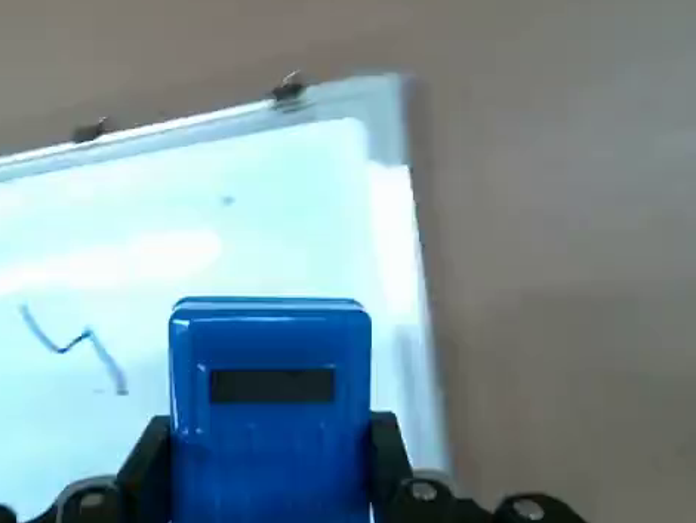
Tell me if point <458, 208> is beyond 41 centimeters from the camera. Nope
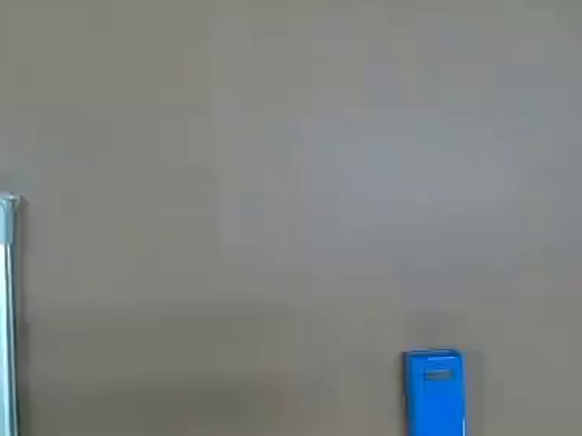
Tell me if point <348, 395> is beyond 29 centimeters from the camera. Yep
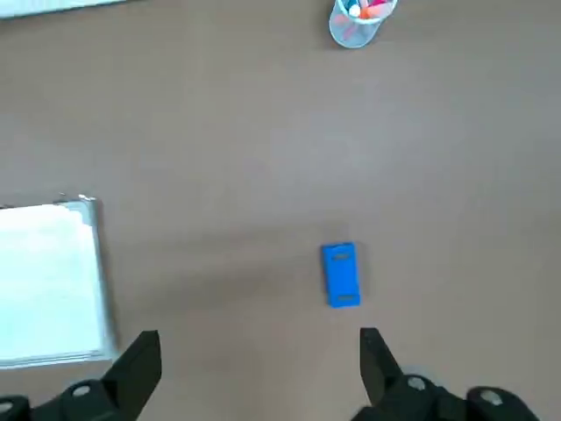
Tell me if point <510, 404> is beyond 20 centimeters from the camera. Nope
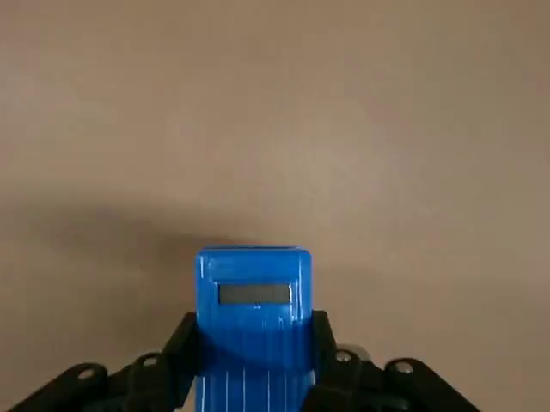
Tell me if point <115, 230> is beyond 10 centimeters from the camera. Yep
